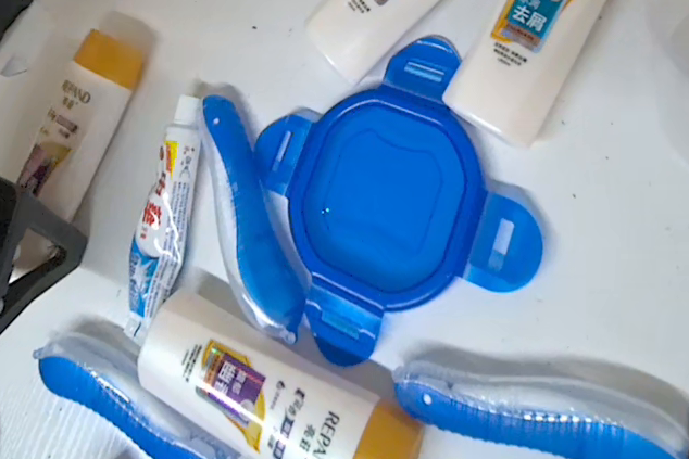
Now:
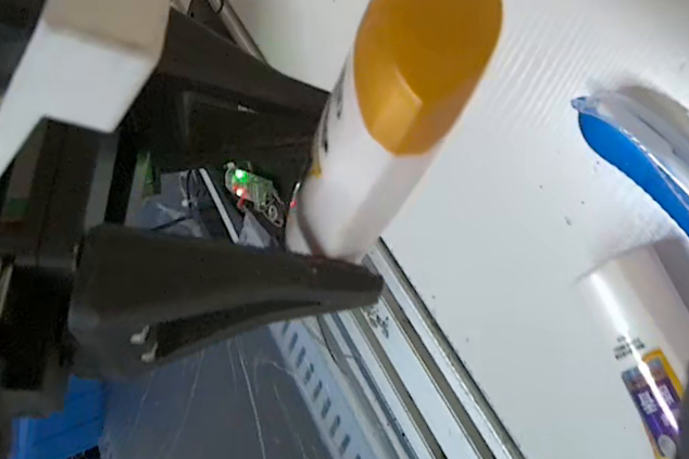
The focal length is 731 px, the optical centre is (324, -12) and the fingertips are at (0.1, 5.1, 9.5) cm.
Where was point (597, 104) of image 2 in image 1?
[53, 346]
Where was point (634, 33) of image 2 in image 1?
[81, 276]
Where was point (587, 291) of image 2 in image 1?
out of view
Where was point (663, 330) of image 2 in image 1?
out of view
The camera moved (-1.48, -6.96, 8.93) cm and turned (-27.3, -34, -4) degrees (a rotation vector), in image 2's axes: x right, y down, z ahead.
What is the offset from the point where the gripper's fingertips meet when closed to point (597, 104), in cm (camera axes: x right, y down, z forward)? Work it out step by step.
Same point in image 1: (53, 346)
Lens distortion: small, but non-square pixels can throw off triangulation
Depth ≈ 28.7 cm
Right of the camera ≈ 10.7 cm
Down from the camera ≈ 4.3 cm
Offset = (right, down, depth) - fingertips = (10.7, 4.3, 28.7) - (0.1, 5.1, 9.5) = (10.6, -0.8, 19.2) cm
If I closed now, would that point be between the fingertips? no
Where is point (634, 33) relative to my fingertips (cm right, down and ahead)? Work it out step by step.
Same point in image 1: (81, 276)
Lens distortion: small, but non-square pixels can throw off triangulation
Depth ≈ 28.3 cm
Right of the camera ≈ 11.9 cm
Down from the camera ≈ 1.6 cm
Offset = (right, down, depth) - fingertips = (11.9, 1.6, 28.3) - (0.1, 5.1, 9.5) = (11.8, -3.5, 18.8) cm
If I closed now, would that point be between the fingertips? no
